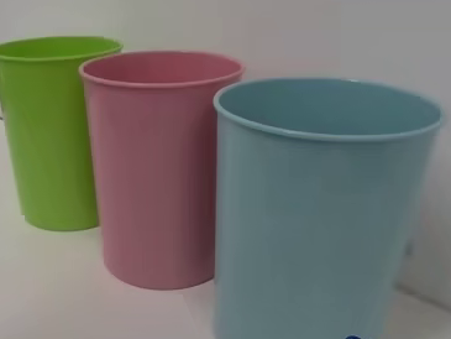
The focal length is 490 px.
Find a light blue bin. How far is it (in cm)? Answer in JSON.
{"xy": [320, 228], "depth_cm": 33.1}
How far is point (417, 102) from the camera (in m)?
0.37
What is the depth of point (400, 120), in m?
0.38
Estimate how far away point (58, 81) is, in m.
0.54
